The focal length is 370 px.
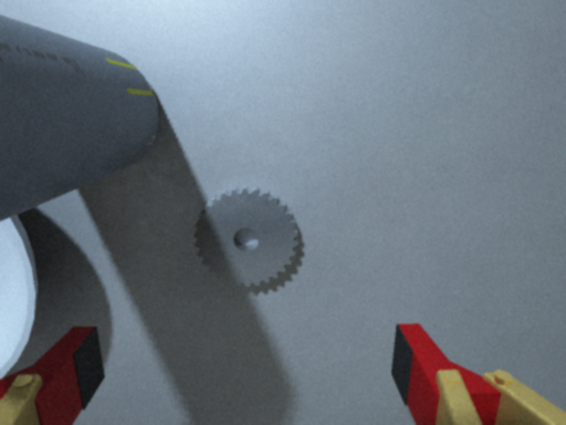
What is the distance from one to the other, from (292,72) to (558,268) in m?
0.17

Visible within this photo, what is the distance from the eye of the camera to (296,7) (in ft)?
0.52

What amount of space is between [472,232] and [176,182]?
151mm

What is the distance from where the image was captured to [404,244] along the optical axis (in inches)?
7.44

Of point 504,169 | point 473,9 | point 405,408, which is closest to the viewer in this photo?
point 473,9

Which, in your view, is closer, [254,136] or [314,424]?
[254,136]

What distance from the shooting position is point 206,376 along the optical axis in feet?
0.68

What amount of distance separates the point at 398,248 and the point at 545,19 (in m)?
0.12

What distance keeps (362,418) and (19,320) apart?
0.629 ft

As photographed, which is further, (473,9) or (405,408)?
(405,408)

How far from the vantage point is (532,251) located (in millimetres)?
192

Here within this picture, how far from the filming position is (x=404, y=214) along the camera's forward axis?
18.4 cm

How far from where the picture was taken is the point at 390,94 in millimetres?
168

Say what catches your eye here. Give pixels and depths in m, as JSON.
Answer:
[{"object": "gear", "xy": [240, 255], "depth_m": 0.179}]

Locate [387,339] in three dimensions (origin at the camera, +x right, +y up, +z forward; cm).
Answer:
(5.8, -7.0, 20.5)

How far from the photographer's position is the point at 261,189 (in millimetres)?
179

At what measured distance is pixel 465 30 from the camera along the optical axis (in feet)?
0.53

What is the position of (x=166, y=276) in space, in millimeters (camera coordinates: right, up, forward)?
(-60, -33, 191)
